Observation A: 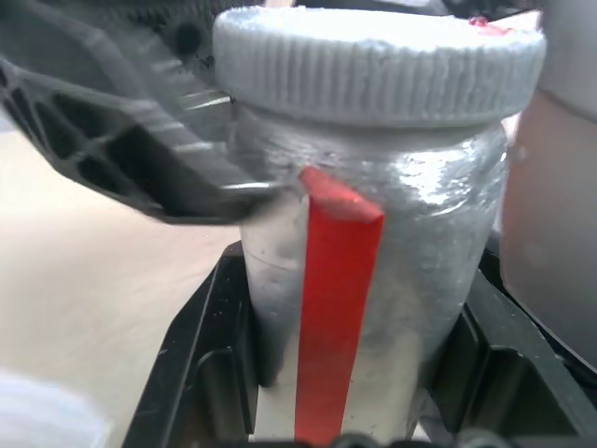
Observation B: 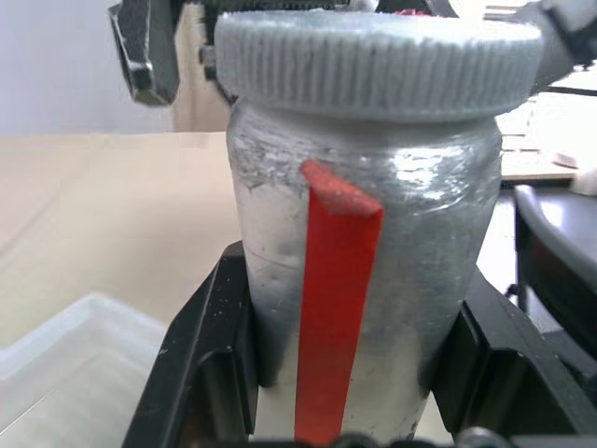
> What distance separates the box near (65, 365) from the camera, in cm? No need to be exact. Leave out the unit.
22
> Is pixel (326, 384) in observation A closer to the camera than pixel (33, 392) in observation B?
Yes.
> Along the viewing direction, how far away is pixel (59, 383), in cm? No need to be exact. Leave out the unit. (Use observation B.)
21
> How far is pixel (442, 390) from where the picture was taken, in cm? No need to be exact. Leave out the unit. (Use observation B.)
7
